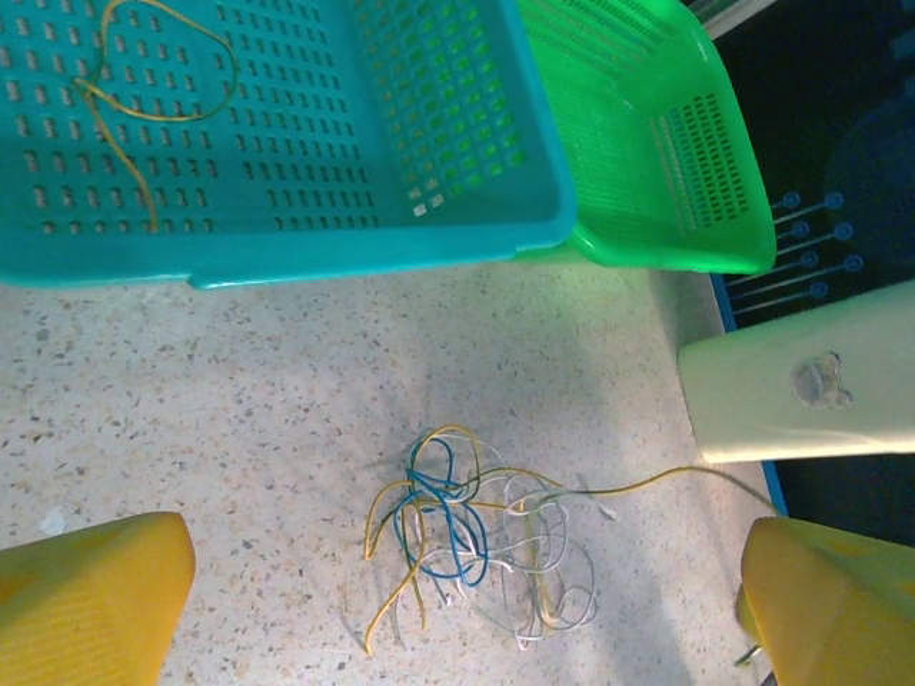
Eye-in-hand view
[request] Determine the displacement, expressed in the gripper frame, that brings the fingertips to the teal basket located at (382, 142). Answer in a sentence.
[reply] In gripper coordinates, the offset from the fingertips to the teal basket located at (382, 142) is 5.2 cm to the left, 2.8 cm up and 28.9 cm forward.
